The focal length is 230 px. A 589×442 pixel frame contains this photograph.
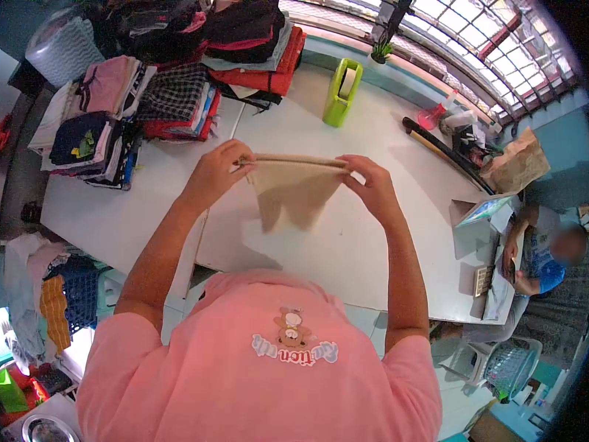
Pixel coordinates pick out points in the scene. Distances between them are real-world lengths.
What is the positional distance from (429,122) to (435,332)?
104.8 centimetres

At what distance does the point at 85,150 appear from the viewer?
0.303 metres

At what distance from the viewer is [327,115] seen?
1.851 ft

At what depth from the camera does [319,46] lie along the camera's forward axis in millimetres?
594

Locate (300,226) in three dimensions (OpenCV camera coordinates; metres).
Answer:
(0.015, 0.012, 0.540)

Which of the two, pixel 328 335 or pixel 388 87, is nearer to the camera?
pixel 328 335

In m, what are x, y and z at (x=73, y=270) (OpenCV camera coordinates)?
(-0.811, 0.188, 0.517)

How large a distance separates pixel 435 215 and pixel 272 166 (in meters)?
0.547

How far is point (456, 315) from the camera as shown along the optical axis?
0.597m

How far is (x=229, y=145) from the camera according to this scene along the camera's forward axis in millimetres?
300

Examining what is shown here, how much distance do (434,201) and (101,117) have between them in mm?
933

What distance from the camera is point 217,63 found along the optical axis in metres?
0.411

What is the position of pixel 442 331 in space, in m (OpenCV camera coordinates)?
(0.844, 0.591, 0.936)

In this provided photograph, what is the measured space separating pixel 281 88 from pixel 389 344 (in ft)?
1.953

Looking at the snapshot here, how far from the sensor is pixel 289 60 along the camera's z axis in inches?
18.39

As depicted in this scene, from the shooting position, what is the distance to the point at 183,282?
0.534 m

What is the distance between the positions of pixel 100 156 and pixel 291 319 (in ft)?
1.699

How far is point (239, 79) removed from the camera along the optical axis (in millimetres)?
455

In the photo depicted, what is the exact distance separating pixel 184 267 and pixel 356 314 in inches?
25.62
